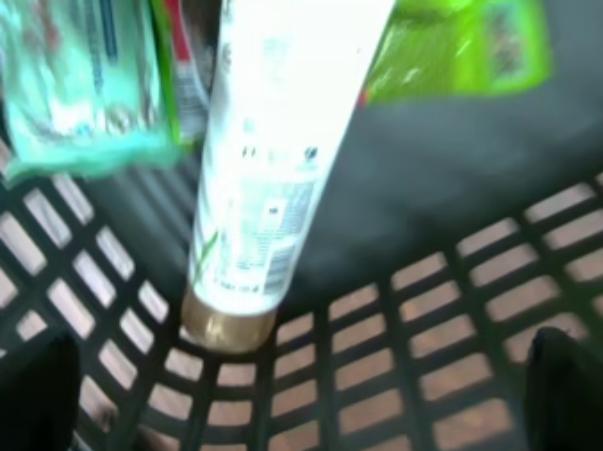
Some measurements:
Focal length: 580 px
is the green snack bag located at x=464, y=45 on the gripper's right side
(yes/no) yes
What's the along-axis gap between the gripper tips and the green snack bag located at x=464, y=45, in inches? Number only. 6.7
